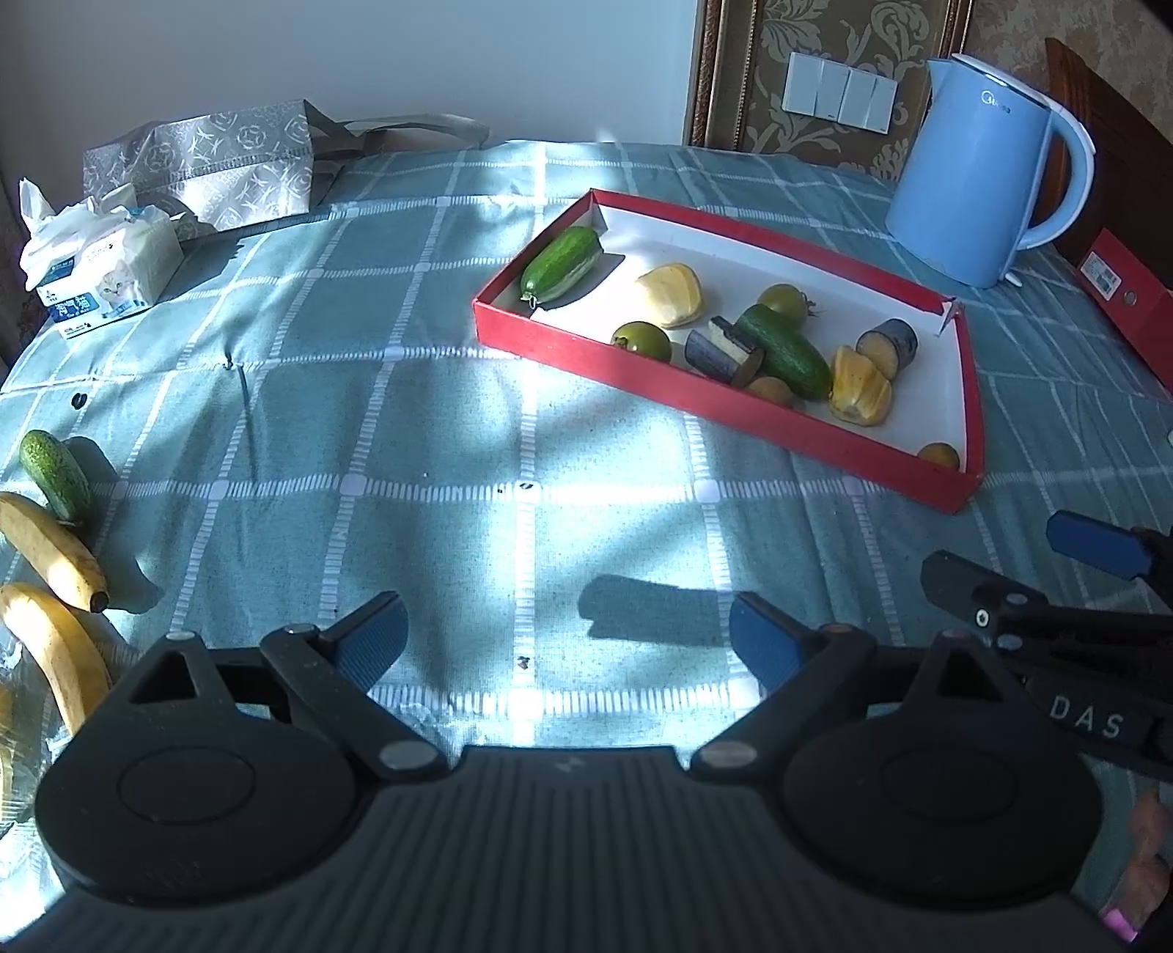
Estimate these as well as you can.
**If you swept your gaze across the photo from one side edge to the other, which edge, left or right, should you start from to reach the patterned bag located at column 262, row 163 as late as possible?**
Right.

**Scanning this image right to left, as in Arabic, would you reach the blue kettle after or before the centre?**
Before.

